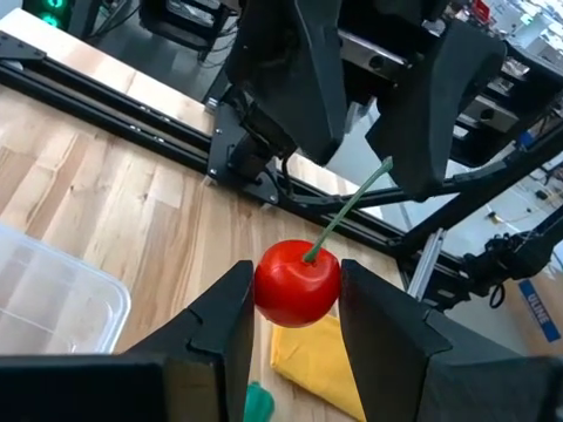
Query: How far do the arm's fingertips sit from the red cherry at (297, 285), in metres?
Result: 0.014 metres
